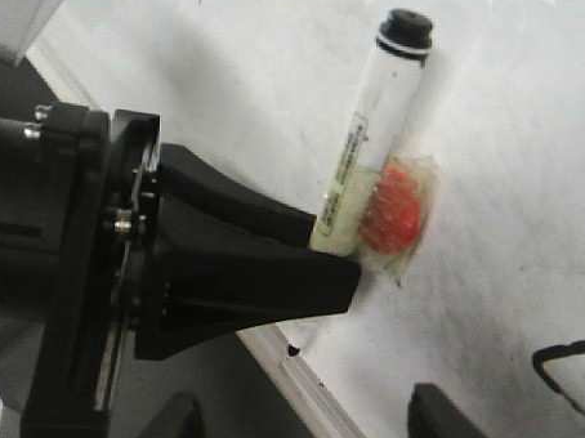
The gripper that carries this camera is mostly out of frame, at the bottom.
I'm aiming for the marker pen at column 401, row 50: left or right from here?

right

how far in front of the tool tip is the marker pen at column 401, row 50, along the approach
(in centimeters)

8.8 centimeters

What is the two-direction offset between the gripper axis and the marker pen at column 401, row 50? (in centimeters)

2.9 centimeters to the right, 6.4 centimeters up

